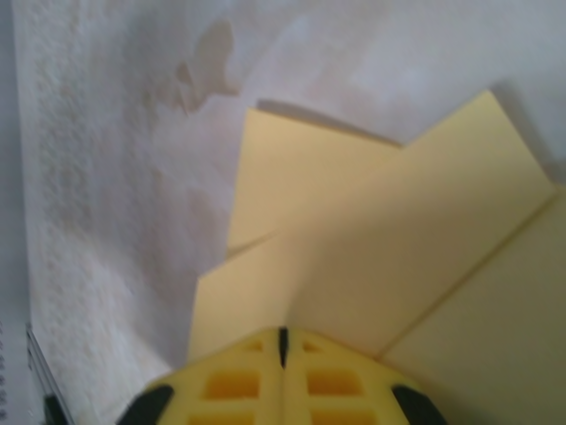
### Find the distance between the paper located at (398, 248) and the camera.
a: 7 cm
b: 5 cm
a: 7 cm

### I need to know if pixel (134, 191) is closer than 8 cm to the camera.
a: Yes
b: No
b: No

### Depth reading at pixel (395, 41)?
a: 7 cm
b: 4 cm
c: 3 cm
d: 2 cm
a: 7 cm

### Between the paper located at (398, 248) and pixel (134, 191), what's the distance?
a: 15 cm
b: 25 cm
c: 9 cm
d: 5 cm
a: 15 cm

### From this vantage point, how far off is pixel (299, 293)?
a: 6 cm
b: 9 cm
b: 9 cm

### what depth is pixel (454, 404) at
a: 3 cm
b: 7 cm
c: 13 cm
b: 7 cm

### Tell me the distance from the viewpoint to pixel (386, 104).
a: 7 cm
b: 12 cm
a: 7 cm

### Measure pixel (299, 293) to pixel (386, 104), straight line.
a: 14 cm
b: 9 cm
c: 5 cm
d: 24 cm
c: 5 cm

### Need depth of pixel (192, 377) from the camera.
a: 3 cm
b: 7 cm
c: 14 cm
b: 7 cm

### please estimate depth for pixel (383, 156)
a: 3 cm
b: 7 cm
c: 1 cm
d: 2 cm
b: 7 cm

